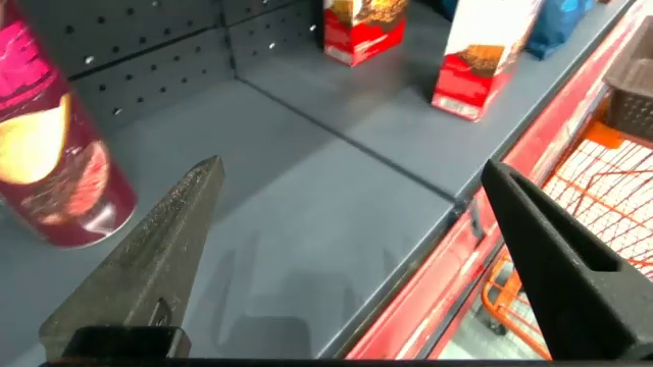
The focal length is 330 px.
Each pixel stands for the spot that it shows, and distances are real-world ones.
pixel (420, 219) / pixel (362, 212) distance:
1.7 in.
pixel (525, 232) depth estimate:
3.9 in.
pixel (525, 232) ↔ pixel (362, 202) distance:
6.5 in.
